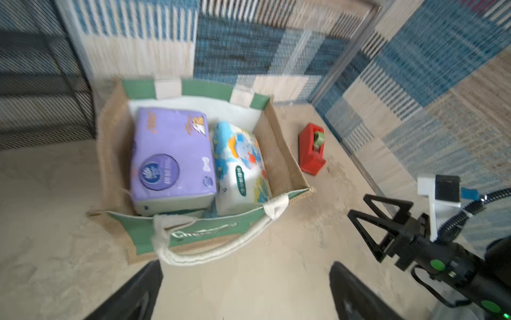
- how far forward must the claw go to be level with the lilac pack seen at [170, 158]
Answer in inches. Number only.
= 5.9
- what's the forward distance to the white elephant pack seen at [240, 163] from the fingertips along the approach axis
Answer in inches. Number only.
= 7.7
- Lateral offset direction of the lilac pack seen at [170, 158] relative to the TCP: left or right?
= left
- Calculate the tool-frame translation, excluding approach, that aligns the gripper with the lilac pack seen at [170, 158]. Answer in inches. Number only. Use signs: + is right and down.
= (-4.0, 0.9)
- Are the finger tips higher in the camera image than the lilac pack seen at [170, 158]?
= no
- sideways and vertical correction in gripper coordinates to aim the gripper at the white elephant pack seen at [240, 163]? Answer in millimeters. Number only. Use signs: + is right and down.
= (-10, 55)
